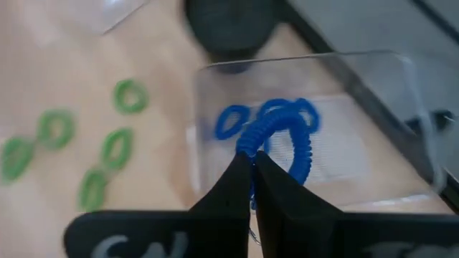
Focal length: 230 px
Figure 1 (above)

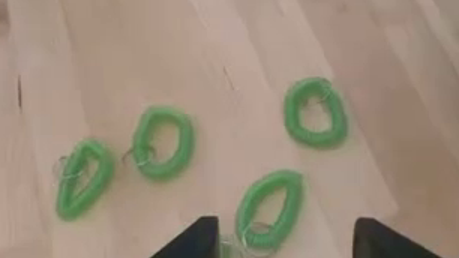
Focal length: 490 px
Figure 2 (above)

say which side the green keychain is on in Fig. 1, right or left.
left
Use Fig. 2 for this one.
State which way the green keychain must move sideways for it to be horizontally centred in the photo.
left
